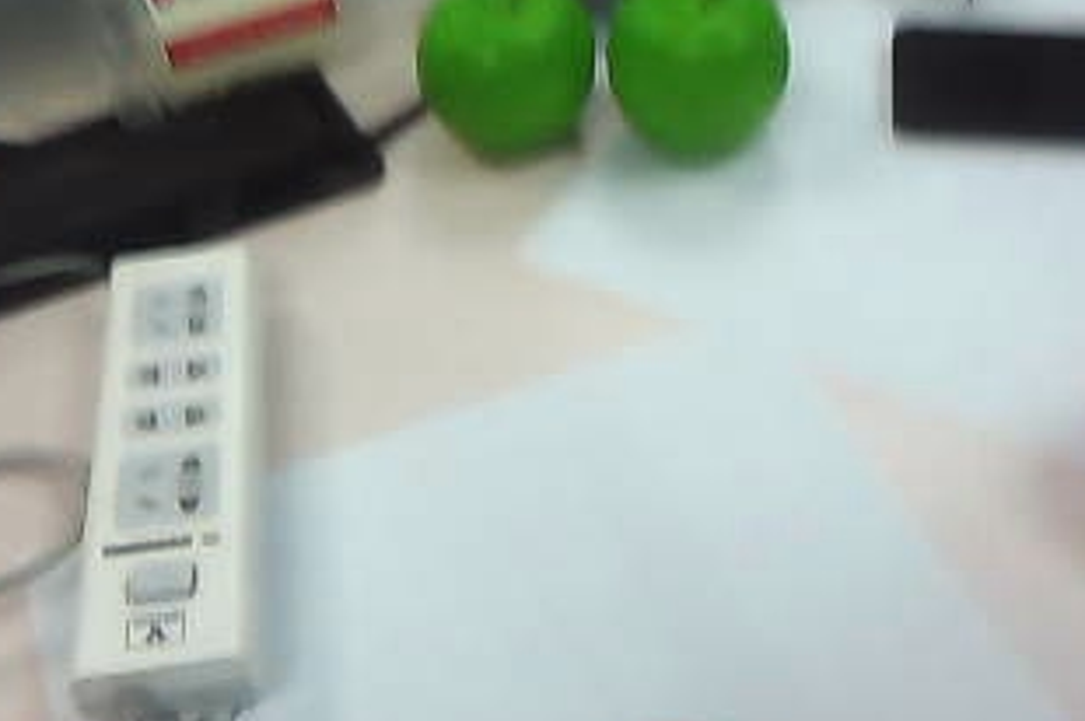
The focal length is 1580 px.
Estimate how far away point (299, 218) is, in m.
0.700
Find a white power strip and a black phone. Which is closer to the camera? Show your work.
White power strip: pixel (173, 509), depth ≈ 53.9 cm
Black phone: pixel (974, 85), depth ≈ 72.6 cm
Depths: 53.9 < 72.6
Answer: white power strip
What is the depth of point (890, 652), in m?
0.525
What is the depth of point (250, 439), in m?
0.565
